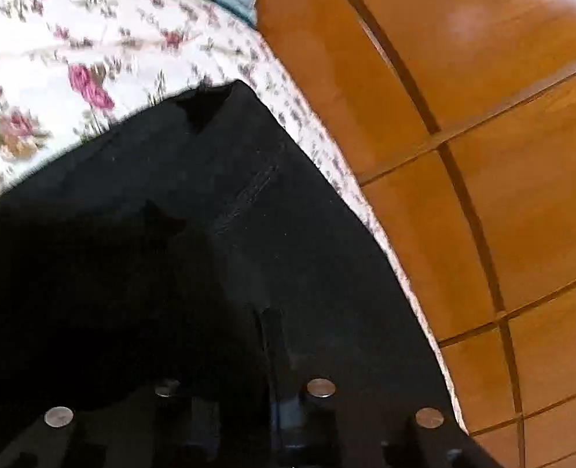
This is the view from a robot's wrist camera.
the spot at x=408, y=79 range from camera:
0.494 meters
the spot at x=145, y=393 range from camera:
0.076 meters
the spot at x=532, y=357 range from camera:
0.632 meters
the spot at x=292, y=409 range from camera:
0.078 meters
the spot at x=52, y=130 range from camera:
0.112 meters
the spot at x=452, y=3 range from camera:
0.421 meters
